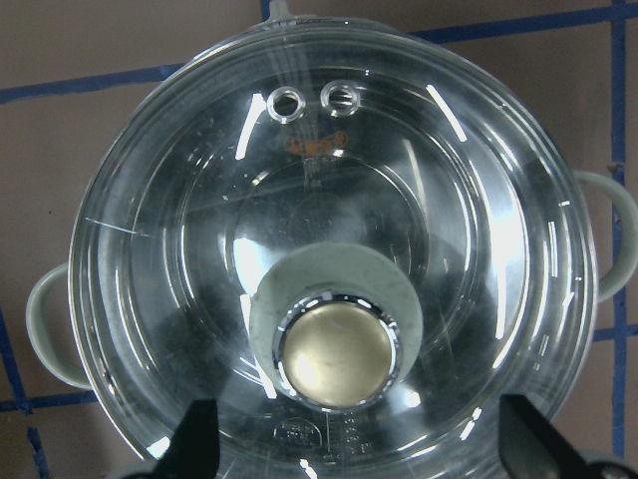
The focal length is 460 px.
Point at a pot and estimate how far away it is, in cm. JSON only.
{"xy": [304, 269], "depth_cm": 16.9}
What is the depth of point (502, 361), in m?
0.239
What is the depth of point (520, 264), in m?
0.235
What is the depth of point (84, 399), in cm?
36.7
